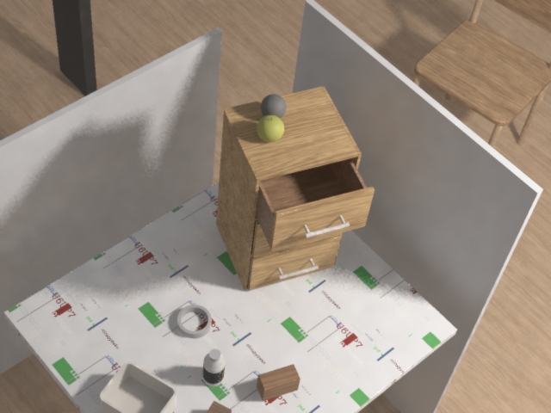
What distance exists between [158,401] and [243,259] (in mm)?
450

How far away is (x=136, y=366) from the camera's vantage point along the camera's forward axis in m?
2.63

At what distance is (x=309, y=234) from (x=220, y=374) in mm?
462

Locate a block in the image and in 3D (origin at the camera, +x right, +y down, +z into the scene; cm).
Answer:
[278, 382], at (0.8, 45.8, 265.2)

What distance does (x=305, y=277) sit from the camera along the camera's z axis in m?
2.94

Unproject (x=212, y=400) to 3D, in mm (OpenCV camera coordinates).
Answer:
(-166, 511, 2678)

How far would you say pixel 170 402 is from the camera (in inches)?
101.61

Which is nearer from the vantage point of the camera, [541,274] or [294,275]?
[294,275]

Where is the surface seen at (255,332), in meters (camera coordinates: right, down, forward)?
(-0.056, 0.348, 2.813)

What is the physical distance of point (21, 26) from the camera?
15.037 ft

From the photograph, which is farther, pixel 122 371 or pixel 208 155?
pixel 208 155

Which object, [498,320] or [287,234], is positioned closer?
[287,234]

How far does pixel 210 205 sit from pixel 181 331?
1.476ft

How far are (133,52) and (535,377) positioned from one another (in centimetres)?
221.2

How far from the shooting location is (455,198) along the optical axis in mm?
2721

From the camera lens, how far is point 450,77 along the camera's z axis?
3.97 meters

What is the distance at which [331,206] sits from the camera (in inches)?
98.76

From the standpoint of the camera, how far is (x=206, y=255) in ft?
9.69
